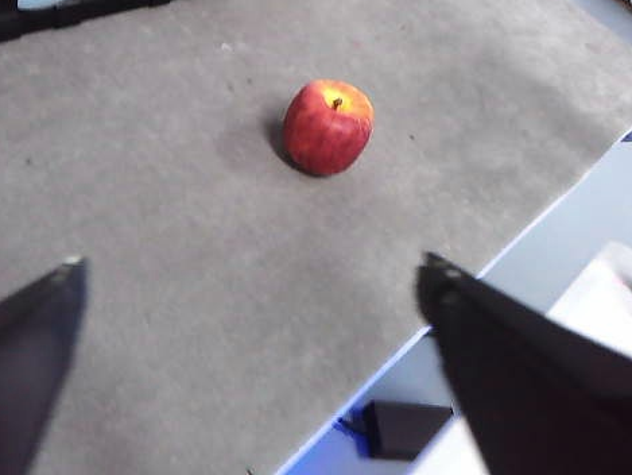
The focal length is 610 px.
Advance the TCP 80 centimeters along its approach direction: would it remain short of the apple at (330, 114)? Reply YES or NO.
NO
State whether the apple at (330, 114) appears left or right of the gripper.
right
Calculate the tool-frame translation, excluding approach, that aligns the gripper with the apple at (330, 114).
right by 5.9 centimeters / down by 6.6 centimeters
